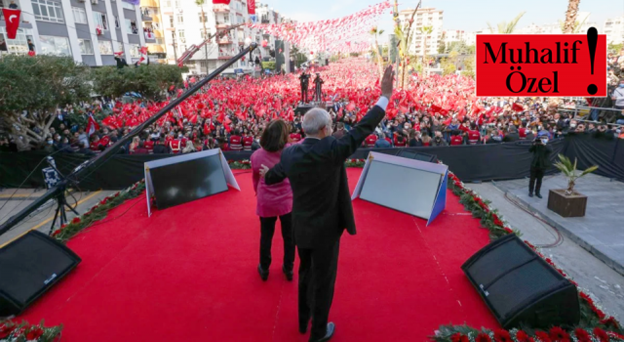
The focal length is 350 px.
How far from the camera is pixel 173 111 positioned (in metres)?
17.1

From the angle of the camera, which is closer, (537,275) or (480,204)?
(537,275)

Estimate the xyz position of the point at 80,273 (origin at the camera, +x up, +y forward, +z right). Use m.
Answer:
(-1.25, 4.34, -2.84)

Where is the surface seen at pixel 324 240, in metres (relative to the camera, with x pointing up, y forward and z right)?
(-0.53, 2.73, 0.10)

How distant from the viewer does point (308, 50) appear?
7306 cm

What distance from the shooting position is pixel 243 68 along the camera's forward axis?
61.2 metres

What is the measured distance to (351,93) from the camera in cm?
2442

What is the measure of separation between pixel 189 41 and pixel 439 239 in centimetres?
6221

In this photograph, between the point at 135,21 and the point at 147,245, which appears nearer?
the point at 147,245

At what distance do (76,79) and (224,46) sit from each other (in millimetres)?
50656

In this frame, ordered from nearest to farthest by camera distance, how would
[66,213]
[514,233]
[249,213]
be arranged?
[514,233] < [249,213] < [66,213]

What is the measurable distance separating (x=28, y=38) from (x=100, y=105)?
6.46 m

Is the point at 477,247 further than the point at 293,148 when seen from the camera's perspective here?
Yes

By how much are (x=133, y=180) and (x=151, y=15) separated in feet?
184

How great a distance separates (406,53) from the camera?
89.7 feet

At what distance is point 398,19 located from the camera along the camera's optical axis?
25.8 metres

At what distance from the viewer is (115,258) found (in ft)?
15.3

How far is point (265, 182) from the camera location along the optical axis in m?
3.22

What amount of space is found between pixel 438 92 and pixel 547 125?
31.1 feet

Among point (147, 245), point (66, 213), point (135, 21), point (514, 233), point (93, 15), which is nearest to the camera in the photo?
point (514, 233)

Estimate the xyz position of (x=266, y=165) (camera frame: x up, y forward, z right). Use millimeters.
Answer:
(61, 3832, -489)

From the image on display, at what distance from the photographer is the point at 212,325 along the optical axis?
332 cm

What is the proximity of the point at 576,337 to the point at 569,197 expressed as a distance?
674cm
